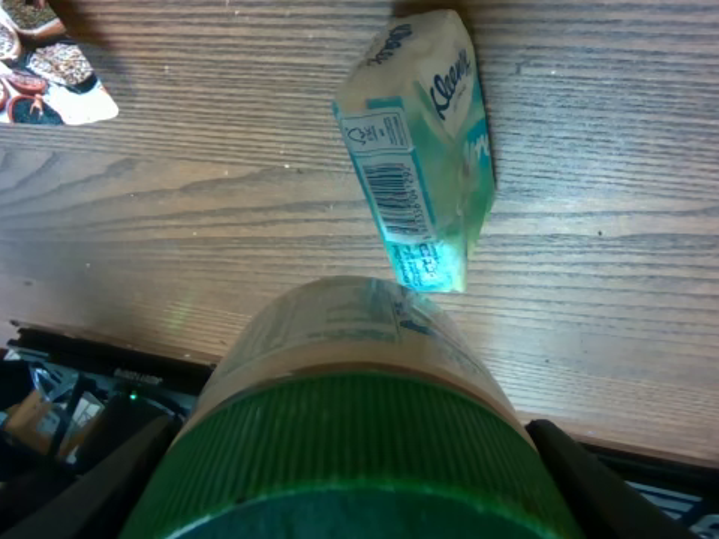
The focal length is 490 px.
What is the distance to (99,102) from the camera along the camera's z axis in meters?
0.19

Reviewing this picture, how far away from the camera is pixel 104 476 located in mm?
70

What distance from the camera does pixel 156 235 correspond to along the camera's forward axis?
0.28 m

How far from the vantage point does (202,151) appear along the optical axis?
8.62 inches

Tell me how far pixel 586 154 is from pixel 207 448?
0.15 metres

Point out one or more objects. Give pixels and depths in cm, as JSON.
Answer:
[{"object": "green lid", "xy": [349, 451], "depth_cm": 6.1}, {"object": "tissue packet", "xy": [420, 150], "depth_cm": 12.2}]

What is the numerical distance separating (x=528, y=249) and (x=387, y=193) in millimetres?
96

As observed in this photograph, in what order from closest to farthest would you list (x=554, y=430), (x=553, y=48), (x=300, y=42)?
(x=554, y=430), (x=553, y=48), (x=300, y=42)

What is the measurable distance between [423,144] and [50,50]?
143 mm

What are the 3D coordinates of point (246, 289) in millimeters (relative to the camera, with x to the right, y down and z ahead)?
(-68, 12, 293)

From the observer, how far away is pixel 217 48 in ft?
0.58

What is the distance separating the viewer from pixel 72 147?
24.2 centimetres

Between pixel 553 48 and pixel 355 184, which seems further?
pixel 355 184

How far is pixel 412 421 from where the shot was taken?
0.220 feet

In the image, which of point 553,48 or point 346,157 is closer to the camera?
point 553,48

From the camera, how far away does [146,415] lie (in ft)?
1.30

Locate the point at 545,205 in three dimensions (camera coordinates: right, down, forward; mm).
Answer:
(72, -25, 187)

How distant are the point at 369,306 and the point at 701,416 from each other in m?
0.25
